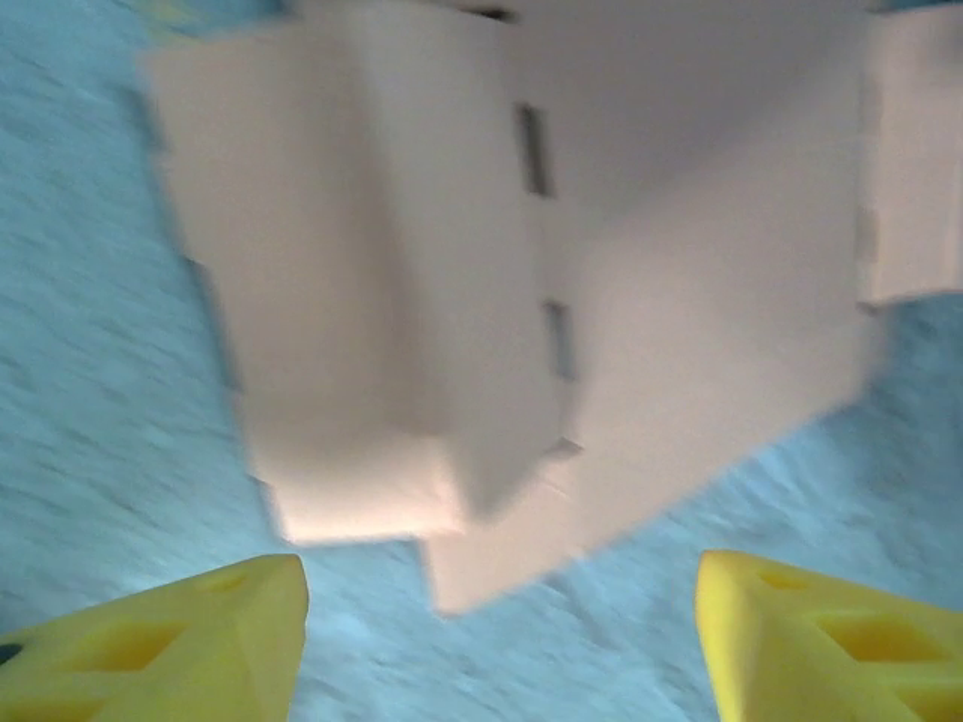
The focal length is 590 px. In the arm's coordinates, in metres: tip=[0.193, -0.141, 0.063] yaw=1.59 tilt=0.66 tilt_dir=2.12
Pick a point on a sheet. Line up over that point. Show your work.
Sheet: at (527, 256)
Going straight down, the gripper lands at: (411, 520)
Gap right in the image ≈ 0.034 m
Gap up in the image ≈ 0.052 m
Image right, in the arm's axes = (cos(yaw), sin(yaw)) = (cos(1.59), sin(1.59)) = (-0.019, 1.000)
Image up, in the arm's axes = (-sin(yaw), cos(yaw)) = (-1.000, -0.019)
Move = gap right × image right + gap up × image up = 0.034 × (-0.019, 1.000) + 0.052 × (-1.000, -0.019) = (-0.053, 0.033) m
Goal = tip + move = (0.193, -0.141) + (-0.053, 0.033) = (0.140, -0.108) m
Distance to move = √((-0.053)² + 0.033²) = 0.062 m
Lined up already (within 0.02 m)? 0.062 ≥ 0.02, so no
